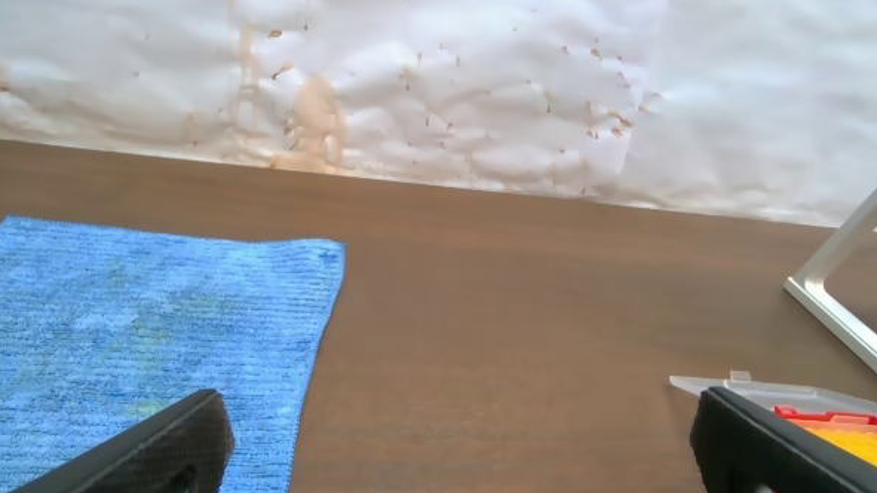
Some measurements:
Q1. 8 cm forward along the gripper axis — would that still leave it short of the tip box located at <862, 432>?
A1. yes

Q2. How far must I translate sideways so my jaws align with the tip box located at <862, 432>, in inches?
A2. right 8.5 in

